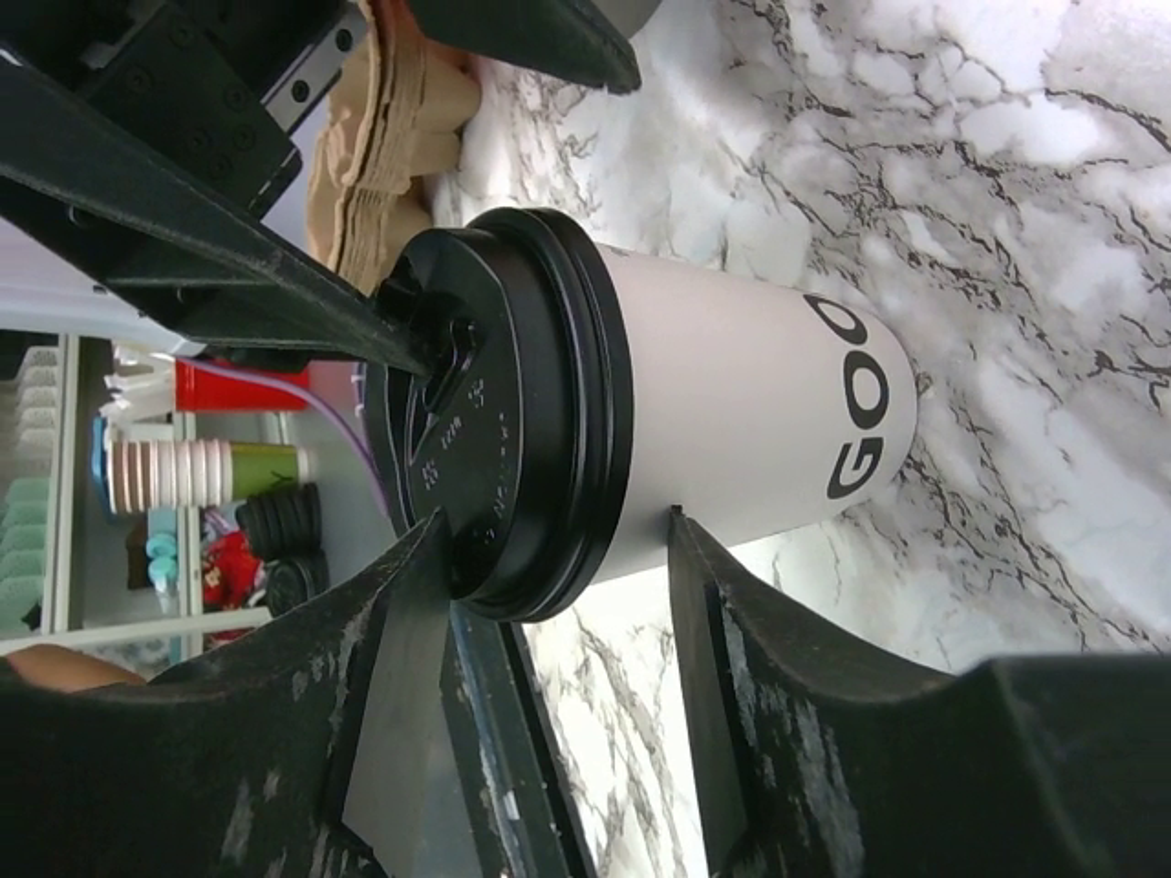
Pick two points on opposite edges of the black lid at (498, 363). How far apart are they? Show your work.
Physical size ≈ 8.1 cm
Edge pixels: (498, 211), (498, 619)
Apparent size = 619 - 211 = 408 px
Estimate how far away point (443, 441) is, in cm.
15.1
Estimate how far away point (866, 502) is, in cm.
20.6
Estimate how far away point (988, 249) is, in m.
0.173
